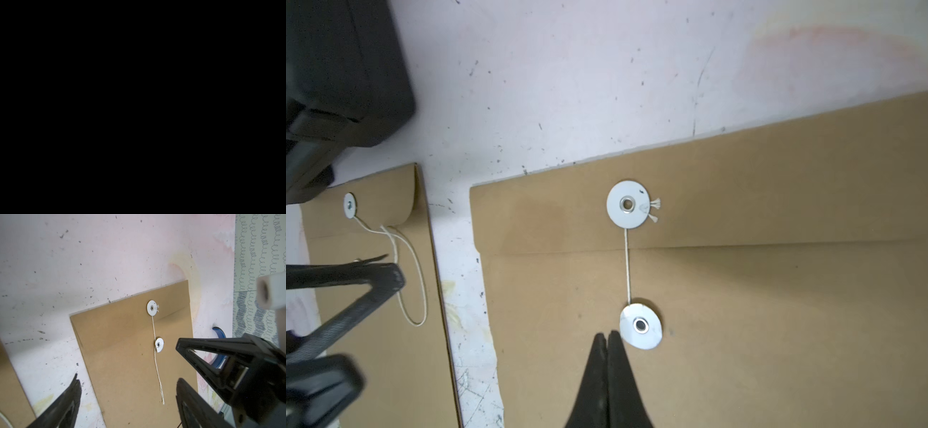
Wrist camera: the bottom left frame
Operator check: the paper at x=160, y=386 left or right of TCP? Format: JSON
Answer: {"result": "right"}
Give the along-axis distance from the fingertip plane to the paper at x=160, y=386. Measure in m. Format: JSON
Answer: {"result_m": 0.084}
